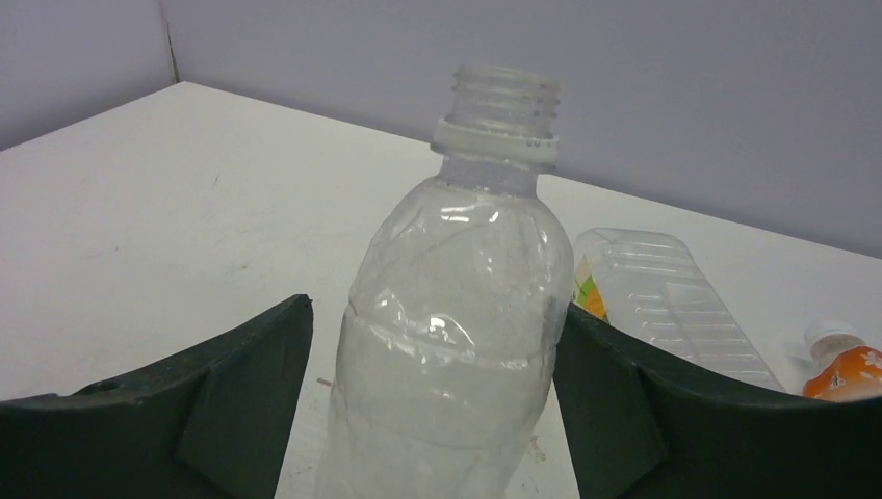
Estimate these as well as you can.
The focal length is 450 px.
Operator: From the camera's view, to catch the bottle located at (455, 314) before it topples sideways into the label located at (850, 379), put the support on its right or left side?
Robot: right
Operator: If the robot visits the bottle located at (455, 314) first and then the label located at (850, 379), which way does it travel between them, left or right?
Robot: right
